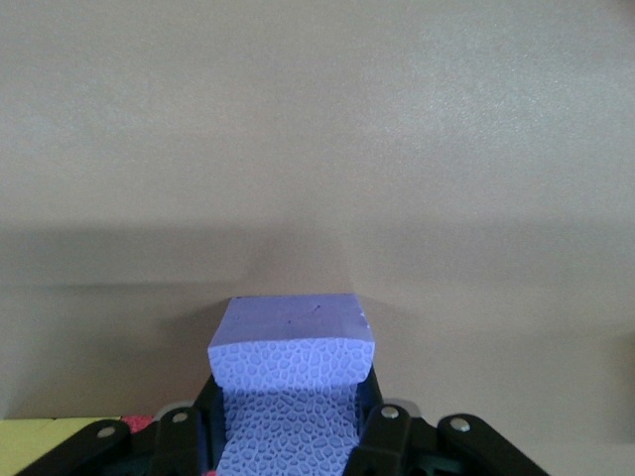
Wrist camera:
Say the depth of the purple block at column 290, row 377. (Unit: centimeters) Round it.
13cm
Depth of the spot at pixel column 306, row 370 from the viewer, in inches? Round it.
5in
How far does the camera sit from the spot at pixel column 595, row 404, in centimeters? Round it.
20cm
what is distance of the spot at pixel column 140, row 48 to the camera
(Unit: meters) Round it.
0.17m
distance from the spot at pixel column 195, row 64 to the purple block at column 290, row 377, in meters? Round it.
0.14m
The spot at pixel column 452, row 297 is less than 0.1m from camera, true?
no
